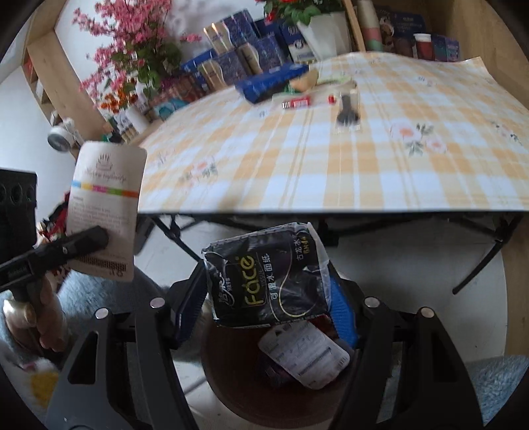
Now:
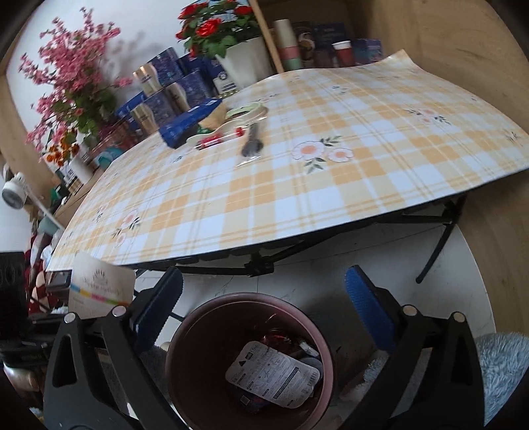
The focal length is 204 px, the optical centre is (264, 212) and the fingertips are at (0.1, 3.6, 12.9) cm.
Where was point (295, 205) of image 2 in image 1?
[400, 181]
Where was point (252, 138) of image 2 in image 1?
[347, 108]
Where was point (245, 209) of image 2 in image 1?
[349, 174]
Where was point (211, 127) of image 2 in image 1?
[300, 89]
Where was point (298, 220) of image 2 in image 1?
[404, 197]
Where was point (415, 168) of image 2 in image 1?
[496, 177]
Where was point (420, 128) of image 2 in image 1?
[499, 140]
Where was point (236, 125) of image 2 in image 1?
[327, 92]
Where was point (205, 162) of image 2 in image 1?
[296, 122]
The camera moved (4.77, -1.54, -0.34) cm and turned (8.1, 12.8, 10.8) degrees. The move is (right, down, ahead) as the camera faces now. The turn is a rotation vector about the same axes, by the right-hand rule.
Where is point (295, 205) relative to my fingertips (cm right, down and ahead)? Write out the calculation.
Same point in image 1: (400, 181)
Lens distortion: too large to triangulate
Depth by eye ~ 16.8 cm
Right of the camera = (x - centre x) * depth / focal length = (295 - 264) * 16.8 / 204 = 2.6 cm
Down from the camera = (y - centre y) * depth / focal length = (205 - 212) * 16.8 / 204 = -0.6 cm
Offset = (right, down, depth) - fingertips = (2.6, -0.6, 16.8) - (0.1, 3.6, 12.9) = (2.5, -4.2, 3.9) cm
Would closing now pinch that exact spot? no
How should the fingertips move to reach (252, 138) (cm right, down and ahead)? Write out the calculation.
Same point in image 1: (347, 108)
Lens distortion: too large to triangulate
Depth by eye ~ 27.6 cm
Right of the camera ~ -1.8 cm
Down from the camera ~ -10.4 cm
Offset = (right, down, depth) - fingertips = (-1.8, -10.4, 27.6) - (0.1, 3.6, 12.9) = (-1.9, -14.0, 14.7) cm
Would closing now pinch that exact spot? no
